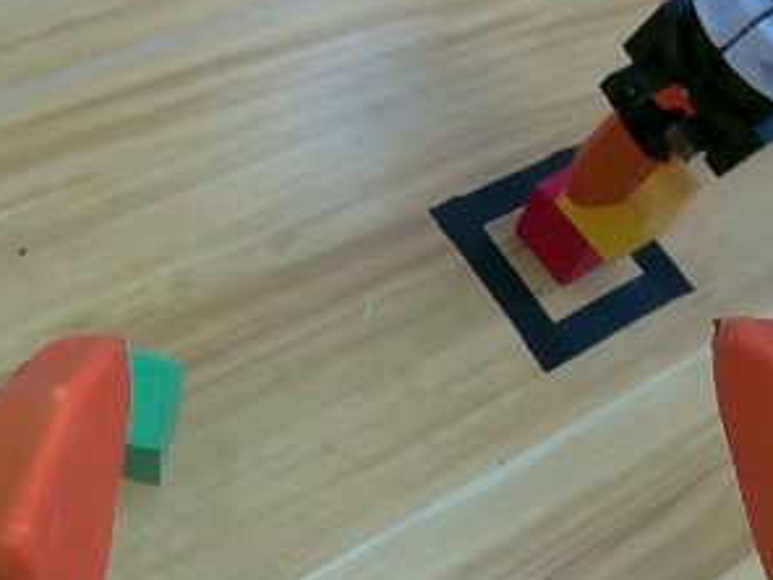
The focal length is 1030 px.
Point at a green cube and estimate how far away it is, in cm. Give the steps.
Location: (157, 377)
Edges: (149, 482), (157, 357)
Size in pixels = sqrt((157 - 149)^2 + (482 - 357)^2) = 125 px
Actual size: about 5.2 cm
Depth = focal length * actual size / size in pixels = 1030 * 5.2 / 125 = 42.8 cm
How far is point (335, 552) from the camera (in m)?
0.433
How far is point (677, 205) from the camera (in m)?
0.466
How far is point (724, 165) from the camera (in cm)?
41.1
